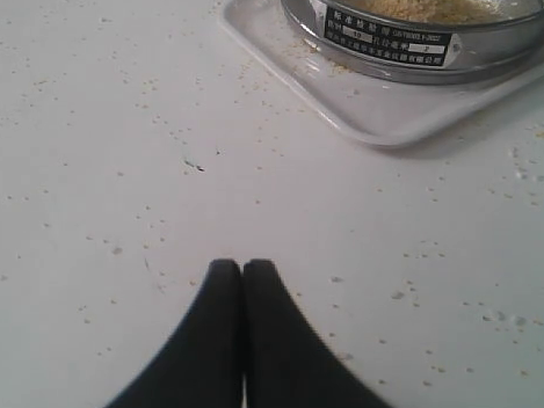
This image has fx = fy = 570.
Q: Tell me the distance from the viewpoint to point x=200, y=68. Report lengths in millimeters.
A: Around 378 millimeters
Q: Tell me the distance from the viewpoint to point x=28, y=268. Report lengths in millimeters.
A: Around 267 millimeters
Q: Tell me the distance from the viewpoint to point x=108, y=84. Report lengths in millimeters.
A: Around 365 millimeters
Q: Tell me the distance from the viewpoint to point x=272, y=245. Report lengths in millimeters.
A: Around 280 millimeters
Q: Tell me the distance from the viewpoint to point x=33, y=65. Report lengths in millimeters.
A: Around 377 millimeters
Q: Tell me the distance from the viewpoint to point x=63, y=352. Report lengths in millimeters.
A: Around 239 millimeters
